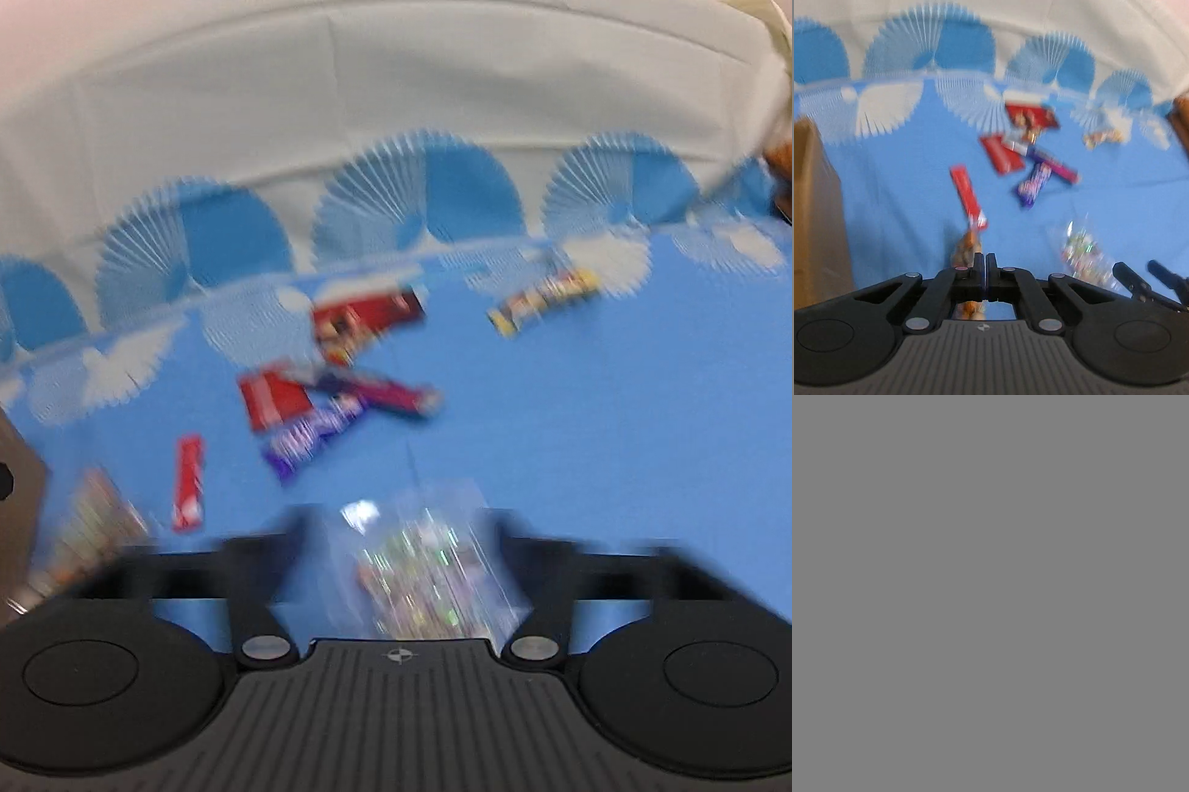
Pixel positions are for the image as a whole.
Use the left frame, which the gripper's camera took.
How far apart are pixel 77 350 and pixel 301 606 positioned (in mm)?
508

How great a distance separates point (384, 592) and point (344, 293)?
1.158 feet

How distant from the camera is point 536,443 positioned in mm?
324

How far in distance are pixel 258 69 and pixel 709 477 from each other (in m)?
0.601

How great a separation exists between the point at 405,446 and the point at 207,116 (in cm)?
44.1

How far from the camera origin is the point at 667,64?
1.479 ft

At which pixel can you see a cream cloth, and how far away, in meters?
(345,110), 0.458 meters

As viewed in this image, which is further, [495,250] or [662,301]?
[495,250]

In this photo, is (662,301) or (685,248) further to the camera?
(685,248)

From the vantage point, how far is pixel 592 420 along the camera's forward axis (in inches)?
12.98

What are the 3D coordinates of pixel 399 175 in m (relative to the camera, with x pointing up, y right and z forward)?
(0.267, 0.003, 0.506)

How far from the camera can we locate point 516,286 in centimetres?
48.6

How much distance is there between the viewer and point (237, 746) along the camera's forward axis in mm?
36

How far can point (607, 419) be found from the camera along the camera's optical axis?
1.071 ft

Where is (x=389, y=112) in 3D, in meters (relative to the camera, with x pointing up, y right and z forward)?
(0.337, -0.009, 0.467)

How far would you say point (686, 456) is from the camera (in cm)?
28.5

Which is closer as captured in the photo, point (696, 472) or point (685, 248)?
point (696, 472)

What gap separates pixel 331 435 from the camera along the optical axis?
1.157 feet
